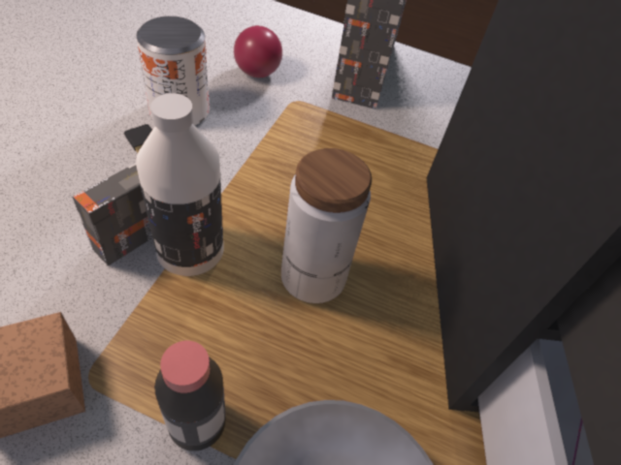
Operator: Tell me the distance between the camera and the spot at (130, 151).
A) 0.285 meters
B) 0.594 meters
C) 1.236 meters
Robot: B)
Operator: Please compare the jar at (324, 223) and the can at (175, 61) and say which is nearer to the camera.
A) the can
B) the jar
Robot: B)
Operator: Camera-to-plug at (138, 136) range?
A) 0.276 meters
B) 0.598 meters
Robot: B)
